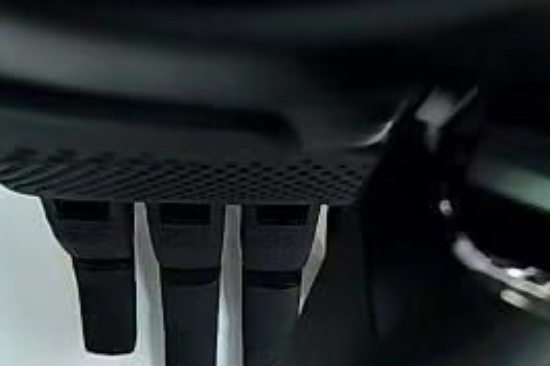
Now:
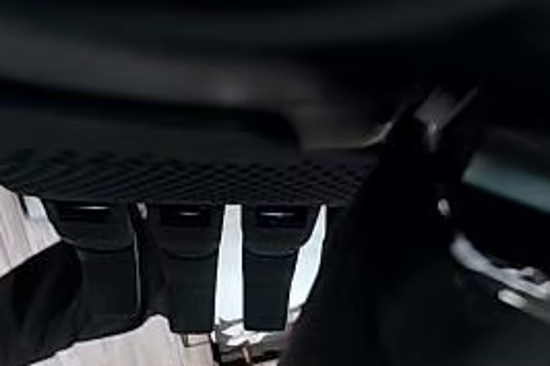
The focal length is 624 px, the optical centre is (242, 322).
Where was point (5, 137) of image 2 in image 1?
on the gripper
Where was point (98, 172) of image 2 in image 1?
on the gripper
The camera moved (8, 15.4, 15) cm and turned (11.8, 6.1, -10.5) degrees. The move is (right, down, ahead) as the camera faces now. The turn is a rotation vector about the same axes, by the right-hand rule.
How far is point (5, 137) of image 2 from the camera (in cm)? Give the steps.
In image 1: it moves with the camera, so can't triangulate
Depth by eye ≈ 6.6 cm
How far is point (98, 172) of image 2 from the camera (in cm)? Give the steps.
In image 1: it moves with the camera, so can't triangulate
Depth by eye ≈ 7.5 cm
